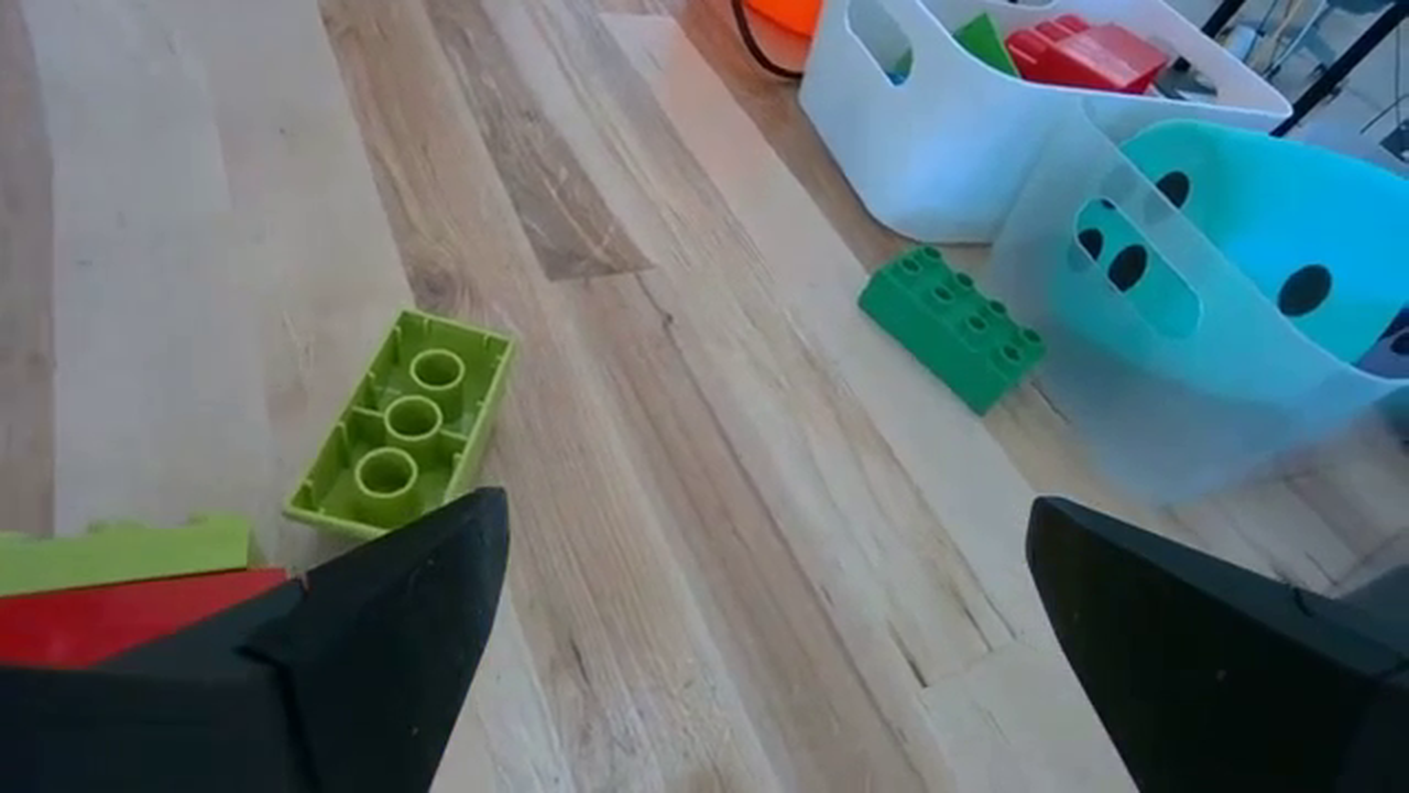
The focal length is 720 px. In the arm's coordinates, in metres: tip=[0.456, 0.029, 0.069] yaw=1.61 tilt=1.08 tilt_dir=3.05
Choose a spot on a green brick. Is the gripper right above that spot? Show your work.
Green brick: pixel (956, 329)
Where the gripper would land: (663, 693)
Offset right in the picture ≈ 0.098 m
Offset up in the picture ≈ 0.130 m
Picture right, in the arm's axes = (cos(yaw), sin(yaw)) = (cos(1.61), sin(1.61)) = (-0.039, 0.999)
Picture up, in the arm's axes = (-sin(yaw), cos(yaw)) = (-0.999, -0.039)
Move = offset right * picture right + offset up * picture up = 0.098 * (-0.039, 0.999) + 0.130 * (-0.999, -0.039) = (-0.134, 0.093) m
Target = tip + move = (0.456, 0.029) + (-0.134, 0.093) = (0.322, 0.122) m
Distance to move = sqrt((-0.134)^2 + 0.093^2) = 0.163 m
Lined up (within 0.02 m)? 0.163 >= 0.02, so no
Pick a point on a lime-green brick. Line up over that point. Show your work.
Lime-green brick: pixel (124, 551)
Where the gripper would land: (663, 693)
Offset right in the picture ≈ -0.107 m
Offset up in the picture ≈ 0.005 m
Picture right, in the arm's axes = (cos(yaw), sin(yaw)) = (cos(1.61), sin(1.61)) = (-0.039, 0.999)
Picture up, in the arm's axes = (-sin(yaw), cos(yaw)) = (-0.999, -0.039)
Move = offset right * picture right + offset up * picture up = -0.107 * (-0.039, 0.999) + 0.005 * (-0.999, -0.039) = (-0.001, -0.107) m
Target = tip + move = (0.456, 0.029) + (-0.001, -0.107) = (0.455, -0.078) m
Distance to move = sqrt((-0.001)^2 + (-0.107)^2) = 0.107 m
Lined up to begin with (within 0.02 m)? 0.107 >= 0.02, so no
